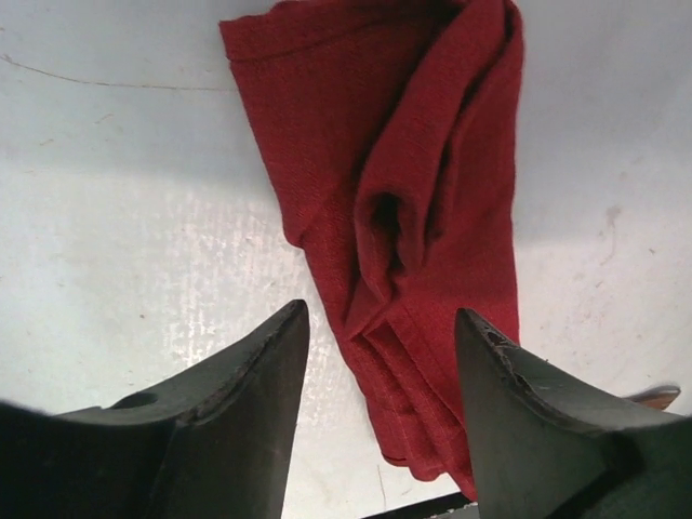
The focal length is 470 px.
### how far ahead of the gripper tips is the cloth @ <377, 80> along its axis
About 47 mm, forward only.

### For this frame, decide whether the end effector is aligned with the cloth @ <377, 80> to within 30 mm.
no

